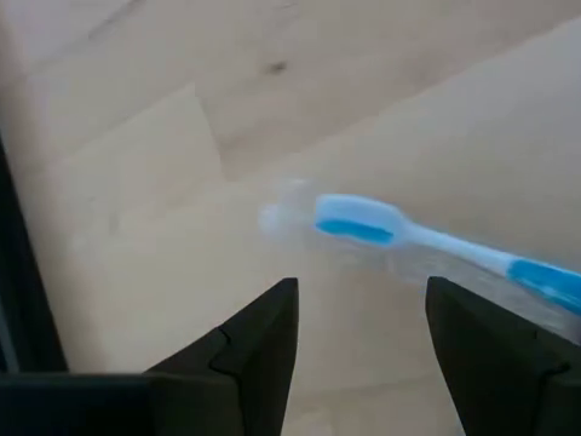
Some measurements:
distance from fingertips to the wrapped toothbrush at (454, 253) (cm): 4.0
